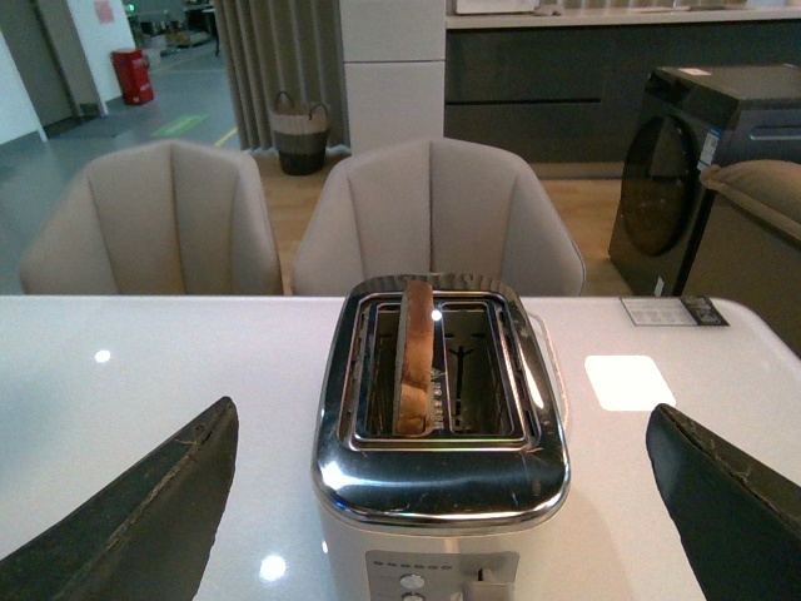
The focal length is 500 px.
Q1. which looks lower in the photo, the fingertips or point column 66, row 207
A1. the fingertips

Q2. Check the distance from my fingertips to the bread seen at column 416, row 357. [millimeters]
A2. 210

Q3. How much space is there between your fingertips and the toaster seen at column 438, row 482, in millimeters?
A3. 186

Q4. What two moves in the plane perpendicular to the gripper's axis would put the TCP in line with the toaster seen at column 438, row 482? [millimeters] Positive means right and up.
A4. [12, -149]

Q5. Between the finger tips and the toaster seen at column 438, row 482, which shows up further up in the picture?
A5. the finger tips

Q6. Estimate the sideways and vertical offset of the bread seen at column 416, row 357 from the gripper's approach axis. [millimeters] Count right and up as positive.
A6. [1, -113]

